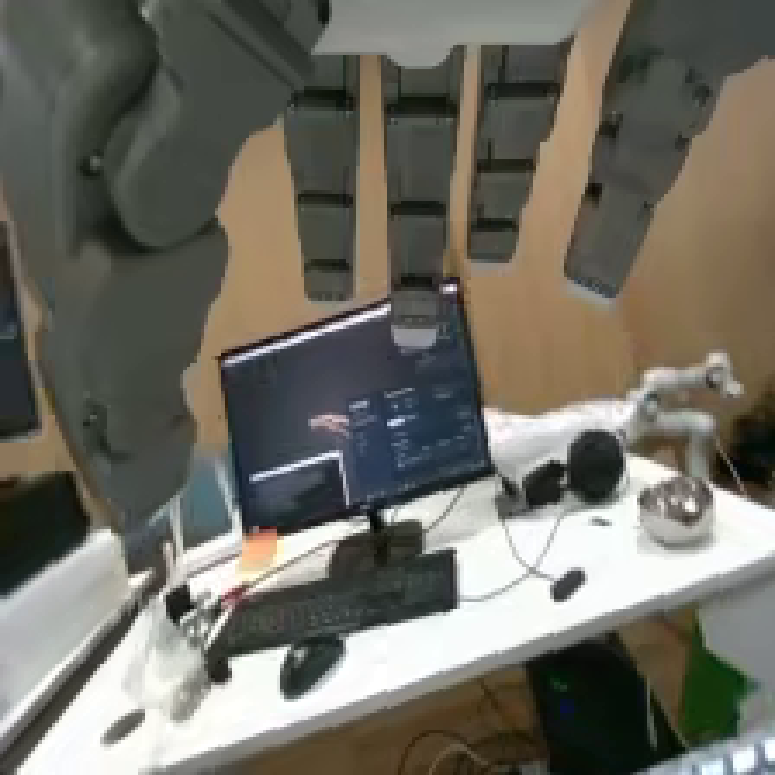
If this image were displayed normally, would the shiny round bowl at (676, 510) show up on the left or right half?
right
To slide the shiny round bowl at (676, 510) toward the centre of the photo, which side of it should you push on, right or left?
right
